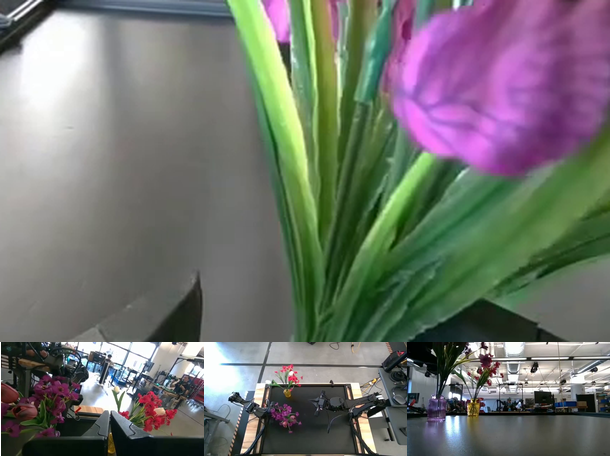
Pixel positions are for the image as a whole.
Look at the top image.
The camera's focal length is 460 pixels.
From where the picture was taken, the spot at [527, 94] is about 6.1 centimetres away.
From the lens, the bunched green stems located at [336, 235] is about 8.8 centimetres away.
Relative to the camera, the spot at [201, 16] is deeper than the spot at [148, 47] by 9.6 centimetres.
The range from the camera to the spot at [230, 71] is 57.7 centimetres.
